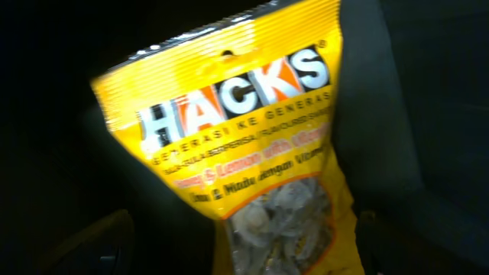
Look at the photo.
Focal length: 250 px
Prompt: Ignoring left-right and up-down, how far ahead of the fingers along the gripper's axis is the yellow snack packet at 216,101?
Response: About 29 millimeters

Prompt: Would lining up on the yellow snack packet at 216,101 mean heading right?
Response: No

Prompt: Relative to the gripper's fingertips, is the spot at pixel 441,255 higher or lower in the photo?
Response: Lower

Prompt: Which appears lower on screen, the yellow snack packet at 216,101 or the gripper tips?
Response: The gripper tips

